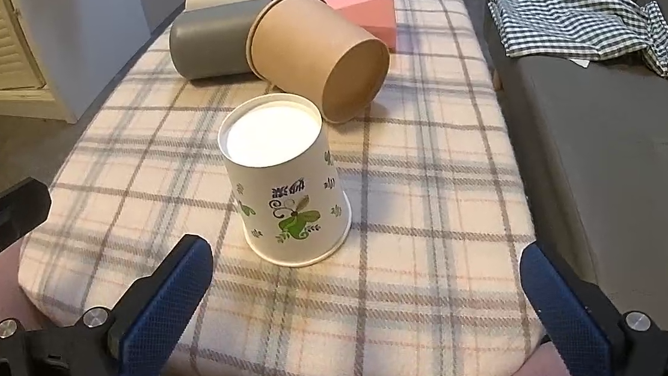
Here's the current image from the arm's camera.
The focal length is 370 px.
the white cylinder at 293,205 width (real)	54 mm
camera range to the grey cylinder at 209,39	306 mm
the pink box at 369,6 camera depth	341 mm
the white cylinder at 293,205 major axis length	100 mm
